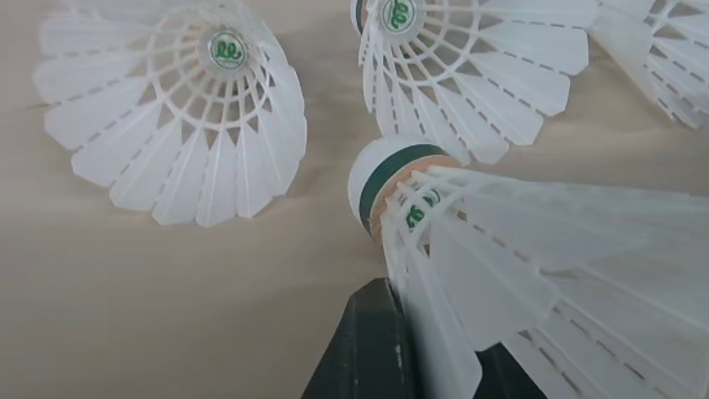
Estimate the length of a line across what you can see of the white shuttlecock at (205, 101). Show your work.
Physical span ≈ 6.8 cm
Edge pixels: (34, 78), (303, 115)
Span in the image = √((303 - 34)² + (115 - 78)²) = 272 px
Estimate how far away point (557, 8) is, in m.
0.146
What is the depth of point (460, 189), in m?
0.097
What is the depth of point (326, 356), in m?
0.071
